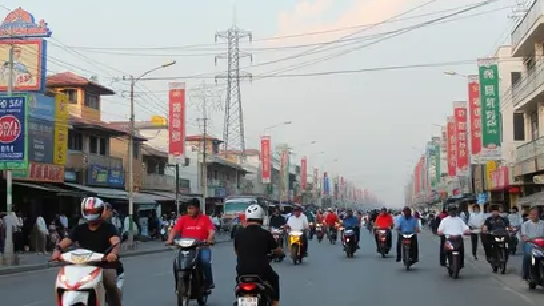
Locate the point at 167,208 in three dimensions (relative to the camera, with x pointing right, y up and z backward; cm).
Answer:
(-830, -438, -6317)

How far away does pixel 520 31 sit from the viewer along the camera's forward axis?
140 feet

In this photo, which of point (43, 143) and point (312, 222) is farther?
point (312, 222)

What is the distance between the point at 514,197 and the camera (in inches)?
2091

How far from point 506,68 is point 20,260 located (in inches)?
1519

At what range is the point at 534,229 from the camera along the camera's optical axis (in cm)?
1750

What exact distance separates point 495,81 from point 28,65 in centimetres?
2406

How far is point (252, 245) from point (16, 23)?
74.3ft

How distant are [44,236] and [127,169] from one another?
18396 millimetres

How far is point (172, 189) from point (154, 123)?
1315 centimetres

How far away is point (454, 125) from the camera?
60.3 m

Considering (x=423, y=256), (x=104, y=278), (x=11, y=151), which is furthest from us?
(x=423, y=256)

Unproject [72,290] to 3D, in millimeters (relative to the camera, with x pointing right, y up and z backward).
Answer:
(-2187, -1513, -8730)

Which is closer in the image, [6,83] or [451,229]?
[451,229]

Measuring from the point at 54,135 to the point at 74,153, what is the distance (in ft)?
15.6

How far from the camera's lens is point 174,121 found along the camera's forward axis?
47027mm

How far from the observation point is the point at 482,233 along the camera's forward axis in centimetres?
2357

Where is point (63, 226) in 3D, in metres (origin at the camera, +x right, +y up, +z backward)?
(-8.90, -3.15, -33.85)

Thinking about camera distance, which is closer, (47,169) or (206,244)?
(206,244)

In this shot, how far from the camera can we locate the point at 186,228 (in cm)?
1273

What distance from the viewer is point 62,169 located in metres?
36.9

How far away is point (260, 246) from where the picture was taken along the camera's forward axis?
10054 mm

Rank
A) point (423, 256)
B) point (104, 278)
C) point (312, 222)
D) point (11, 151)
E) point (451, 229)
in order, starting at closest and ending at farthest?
point (104, 278) → point (451, 229) → point (11, 151) → point (423, 256) → point (312, 222)
